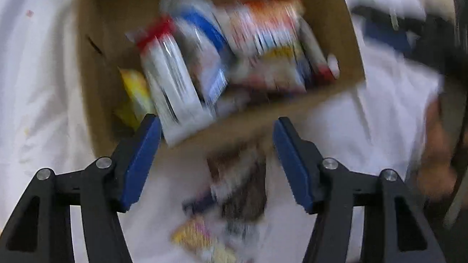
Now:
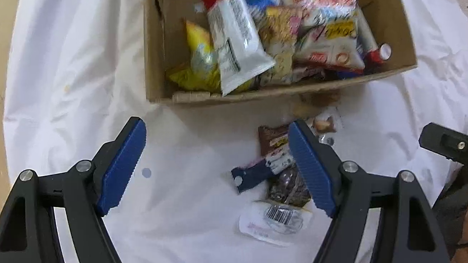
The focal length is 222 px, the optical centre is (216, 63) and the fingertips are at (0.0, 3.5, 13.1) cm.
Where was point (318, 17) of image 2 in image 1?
[257, 44]
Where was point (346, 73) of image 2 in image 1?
[289, 93]
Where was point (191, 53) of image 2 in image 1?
[129, 99]
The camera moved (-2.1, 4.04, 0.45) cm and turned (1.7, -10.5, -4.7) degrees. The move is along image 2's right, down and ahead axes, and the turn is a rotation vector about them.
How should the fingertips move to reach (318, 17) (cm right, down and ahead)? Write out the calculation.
Match in image 1: (257, 44)
Lens distortion: too large to triangulate
Estimated depth ≈ 18.9 cm
Right of the camera ≈ 9.6 cm
Down from the camera ≈ -4.4 cm
From the fingertips = (right, down, depth) - fingertips = (9.6, -4.4, 18.9) - (0.0, 3.5, 13.1) = (9.6, -7.9, 5.8) cm
If I closed now, would that point be between the fingertips? no
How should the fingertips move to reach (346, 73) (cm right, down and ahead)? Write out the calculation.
Match in image 1: (289, 93)
Lens distortion: large, but it mostly cancels out here
Without the rotation = (289, 93) rotated by (-1.7, 10.5, 4.7) degrees = (335, 111)
Shift in y = 111 - 73 = 38 px
Pixels from centre = 111 - 63 = 48 px
Depth = (focal length · move down - pixels from centre · move ahead) / shift = (222 · 4.04 - 48 · 0.45) / 38 = (896.88 - 21.6) / 38 = 875.28 / 38 = 23.0 cm
Right of the camera ≈ 15.4 cm
Down from the camera ≈ 1.1 cm
From the fingertips = (right, down, depth) - fingertips = (15.4, 1.1, 23.0) - (0.0, 3.5, 13.1) = (15.4, -2.4, 9.9) cm
If I closed now, would that point be between the fingertips? no
